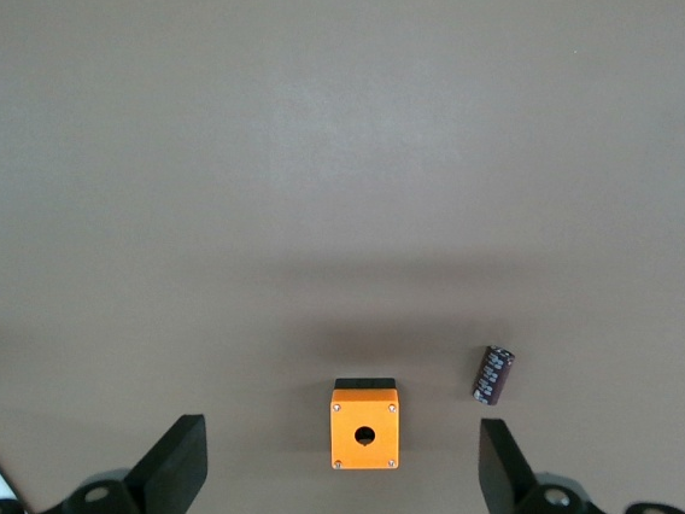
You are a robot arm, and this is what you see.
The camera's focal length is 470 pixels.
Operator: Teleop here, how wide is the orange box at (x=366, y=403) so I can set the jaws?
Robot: 7.3 centimetres
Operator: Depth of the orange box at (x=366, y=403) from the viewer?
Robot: 50.0 centimetres
